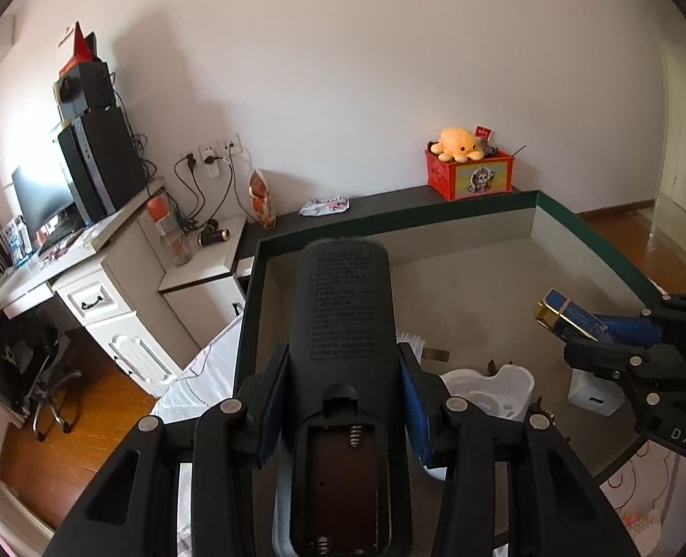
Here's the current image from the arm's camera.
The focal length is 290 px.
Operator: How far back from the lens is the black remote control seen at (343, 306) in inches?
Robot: 4.6 in
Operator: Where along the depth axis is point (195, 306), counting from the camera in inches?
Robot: 35.9 in
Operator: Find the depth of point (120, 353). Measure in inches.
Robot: 31.0 in
